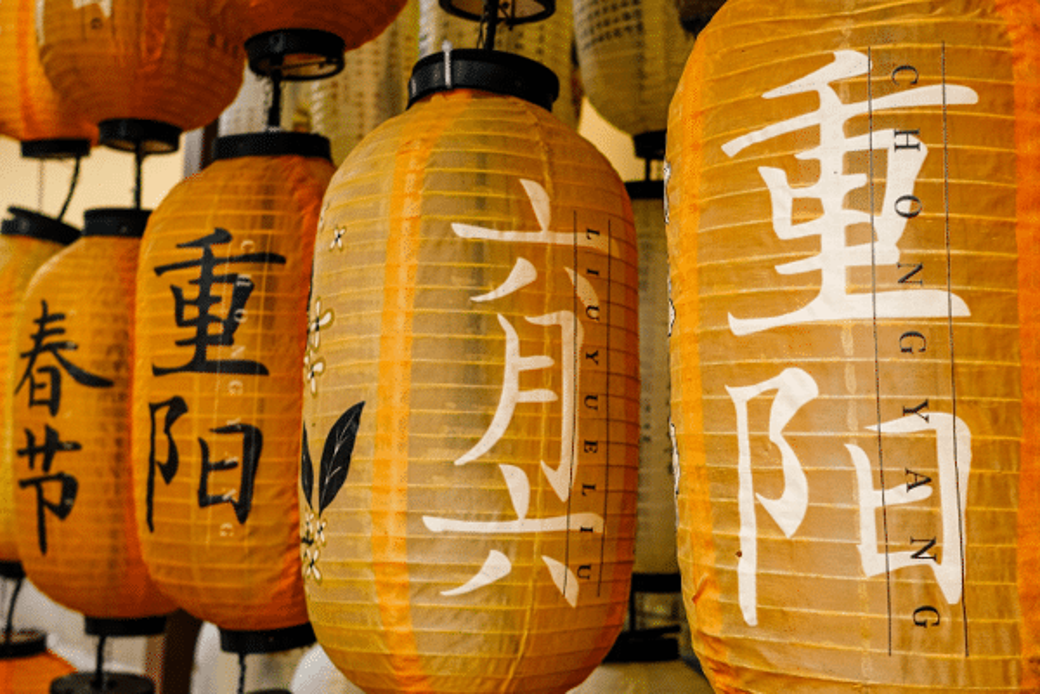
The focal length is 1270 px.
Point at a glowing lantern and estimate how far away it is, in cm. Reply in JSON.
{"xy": [226, 387], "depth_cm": 97.4}
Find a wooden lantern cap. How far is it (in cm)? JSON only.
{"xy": [484, 75], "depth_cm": 88.0}
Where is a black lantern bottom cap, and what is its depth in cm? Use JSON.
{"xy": [266, 639], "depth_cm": 101.4}
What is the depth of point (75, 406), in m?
1.187
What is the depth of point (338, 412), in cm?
81.6
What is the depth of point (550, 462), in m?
0.802
